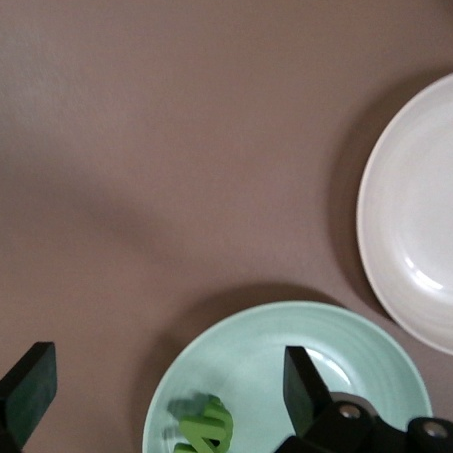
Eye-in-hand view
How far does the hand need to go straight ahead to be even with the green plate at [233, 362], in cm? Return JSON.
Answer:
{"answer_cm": 10.4}
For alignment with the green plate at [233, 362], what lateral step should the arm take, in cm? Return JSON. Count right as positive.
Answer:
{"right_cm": 3.7}
